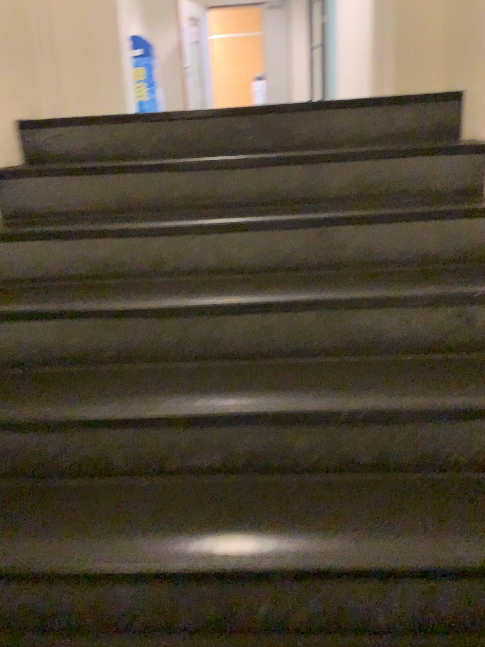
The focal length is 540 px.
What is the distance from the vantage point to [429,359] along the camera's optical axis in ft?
4.43

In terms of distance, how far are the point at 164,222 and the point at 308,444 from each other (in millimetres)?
825

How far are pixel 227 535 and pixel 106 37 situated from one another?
7.04 feet

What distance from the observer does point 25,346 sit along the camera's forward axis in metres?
1.47

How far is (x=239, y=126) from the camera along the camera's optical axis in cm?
201

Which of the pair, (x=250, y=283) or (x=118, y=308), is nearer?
(x=118, y=308)

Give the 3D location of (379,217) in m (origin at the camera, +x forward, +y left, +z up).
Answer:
(1.64, -0.42, 0.30)

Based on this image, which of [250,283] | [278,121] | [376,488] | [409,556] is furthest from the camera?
[278,121]

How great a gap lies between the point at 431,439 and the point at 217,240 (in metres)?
0.83

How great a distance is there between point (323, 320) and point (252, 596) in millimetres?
664

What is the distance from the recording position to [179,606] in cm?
102

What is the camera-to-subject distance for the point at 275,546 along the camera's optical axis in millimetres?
994

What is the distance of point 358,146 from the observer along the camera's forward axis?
74.6 inches

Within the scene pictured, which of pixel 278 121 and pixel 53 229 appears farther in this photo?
pixel 278 121

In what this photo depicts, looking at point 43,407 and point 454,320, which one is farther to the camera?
point 454,320

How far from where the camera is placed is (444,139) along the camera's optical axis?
192 cm

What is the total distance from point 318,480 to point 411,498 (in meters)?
0.20

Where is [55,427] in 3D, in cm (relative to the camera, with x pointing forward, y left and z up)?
(124, 43, -25)

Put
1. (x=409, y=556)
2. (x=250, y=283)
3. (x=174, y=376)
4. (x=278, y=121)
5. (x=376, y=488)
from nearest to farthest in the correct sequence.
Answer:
(x=409, y=556), (x=376, y=488), (x=174, y=376), (x=250, y=283), (x=278, y=121)

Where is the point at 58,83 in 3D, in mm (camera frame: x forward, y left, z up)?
(2211, 754, 958)

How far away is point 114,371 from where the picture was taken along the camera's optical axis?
1415mm

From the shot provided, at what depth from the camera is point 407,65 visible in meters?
2.15

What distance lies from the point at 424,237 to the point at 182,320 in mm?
743
